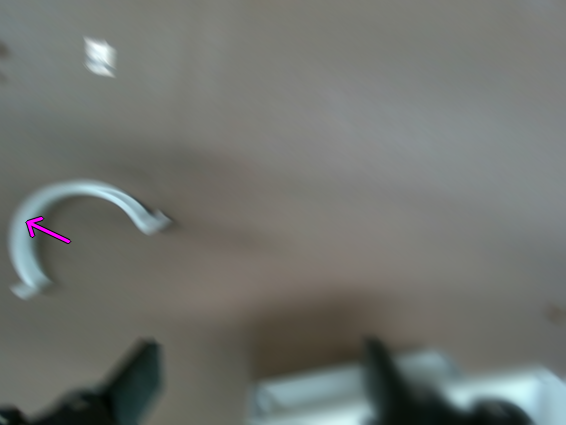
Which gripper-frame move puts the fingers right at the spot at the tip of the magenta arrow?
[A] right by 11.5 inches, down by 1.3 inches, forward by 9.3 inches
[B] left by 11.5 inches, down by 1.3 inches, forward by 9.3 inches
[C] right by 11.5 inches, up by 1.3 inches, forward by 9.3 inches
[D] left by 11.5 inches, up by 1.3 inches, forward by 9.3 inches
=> [D]
